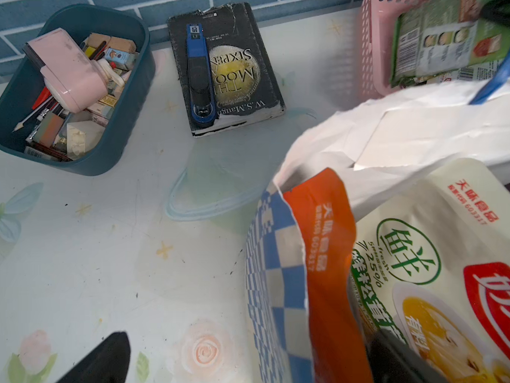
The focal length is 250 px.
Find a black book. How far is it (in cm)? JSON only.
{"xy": [247, 95], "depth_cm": 38.9}
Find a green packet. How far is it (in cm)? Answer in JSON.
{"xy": [444, 39], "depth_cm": 35.0}
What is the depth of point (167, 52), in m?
0.44
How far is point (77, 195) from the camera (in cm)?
36.7
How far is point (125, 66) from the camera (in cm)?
39.2
